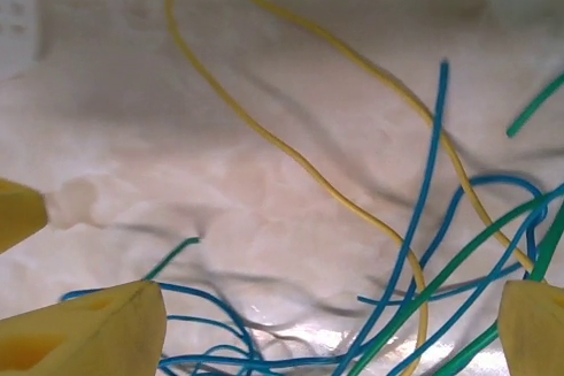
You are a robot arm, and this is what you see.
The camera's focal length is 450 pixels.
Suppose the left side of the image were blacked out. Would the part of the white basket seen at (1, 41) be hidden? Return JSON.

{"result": "yes"}

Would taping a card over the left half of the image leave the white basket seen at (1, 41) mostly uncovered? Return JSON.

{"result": "no"}

